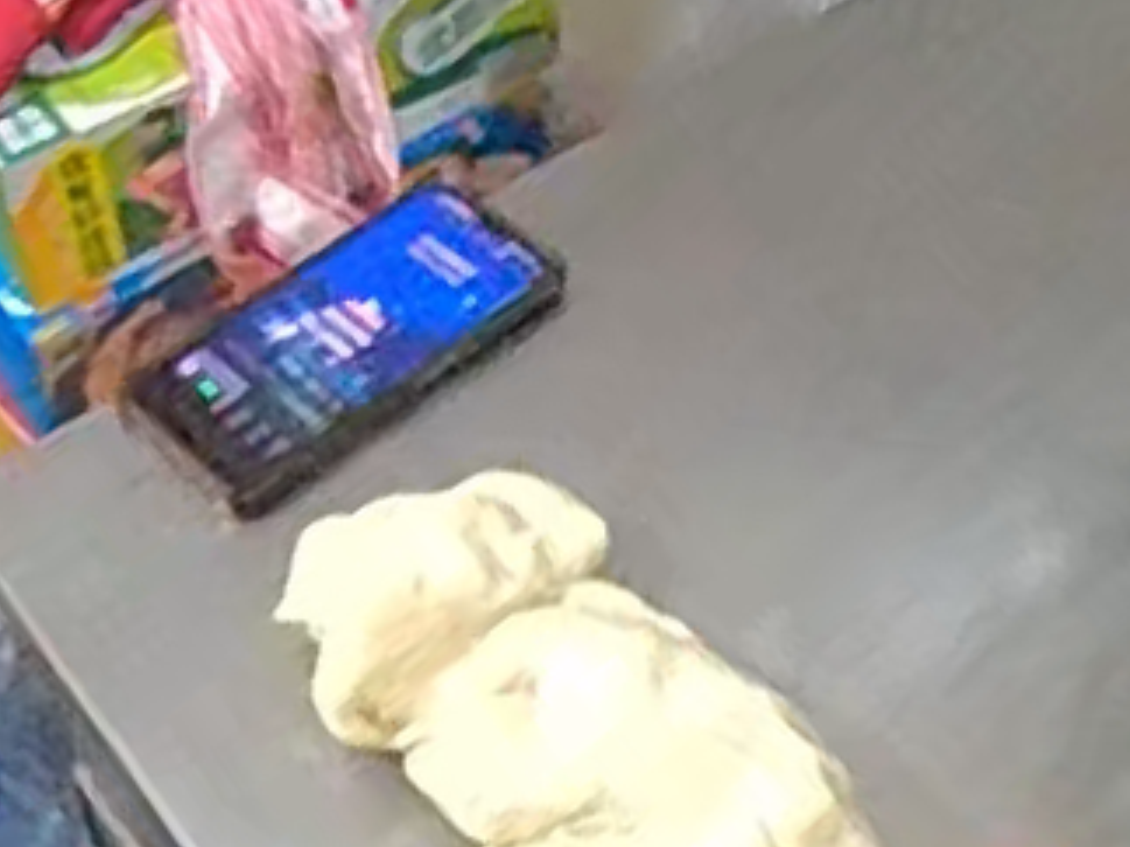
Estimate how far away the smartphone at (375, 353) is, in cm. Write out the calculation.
Edge pixels: (181, 459), (517, 230)
Physical span parallel to the image plane ≈ 15.4 cm
Span in the image = √((517 − 181)² + (459 − 230)²) = 407 px
Focal length ≈ 2040 px
Depth = focal length × physical span ÷ span in the image = 2040 × 15.4 ÷ 407 = 77.2 cm
